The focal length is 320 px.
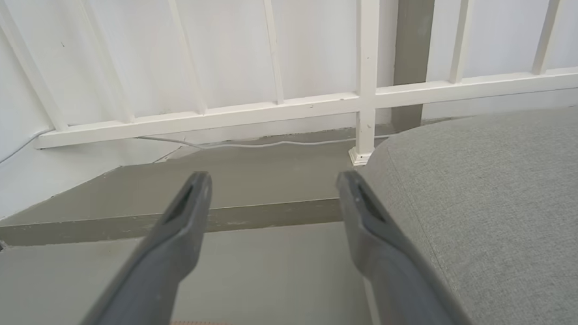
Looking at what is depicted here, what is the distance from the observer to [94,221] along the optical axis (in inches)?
30.11

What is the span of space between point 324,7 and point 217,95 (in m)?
0.41

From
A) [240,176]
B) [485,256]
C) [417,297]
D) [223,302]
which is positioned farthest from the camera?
[240,176]

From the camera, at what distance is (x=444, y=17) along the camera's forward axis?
840 mm

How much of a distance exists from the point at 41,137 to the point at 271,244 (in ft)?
2.16

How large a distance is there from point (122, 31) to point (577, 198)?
39.11 inches

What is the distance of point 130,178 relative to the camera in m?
0.91

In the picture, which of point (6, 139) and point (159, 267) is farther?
point (6, 139)

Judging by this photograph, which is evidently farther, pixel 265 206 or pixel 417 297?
pixel 265 206

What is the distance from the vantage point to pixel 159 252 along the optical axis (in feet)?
0.24

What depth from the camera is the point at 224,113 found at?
759 mm

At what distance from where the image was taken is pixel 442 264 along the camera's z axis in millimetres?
288

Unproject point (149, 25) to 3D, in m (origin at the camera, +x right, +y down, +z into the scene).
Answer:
(-0.399, -0.393, 0.876)

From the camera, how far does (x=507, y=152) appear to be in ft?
1.18

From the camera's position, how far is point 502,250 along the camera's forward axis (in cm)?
26.9

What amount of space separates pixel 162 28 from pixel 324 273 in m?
0.78

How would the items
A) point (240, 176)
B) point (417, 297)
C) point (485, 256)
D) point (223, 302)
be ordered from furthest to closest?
point (240, 176)
point (223, 302)
point (485, 256)
point (417, 297)

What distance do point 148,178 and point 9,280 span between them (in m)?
0.41

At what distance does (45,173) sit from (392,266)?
1.03 metres

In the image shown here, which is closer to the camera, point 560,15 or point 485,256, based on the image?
point 485,256

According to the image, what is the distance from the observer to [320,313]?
0.58m

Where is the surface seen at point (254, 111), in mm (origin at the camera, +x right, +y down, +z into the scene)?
(-81, -122, 756)

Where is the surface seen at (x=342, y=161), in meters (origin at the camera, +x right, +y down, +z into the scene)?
(0.141, -0.002, 0.860)
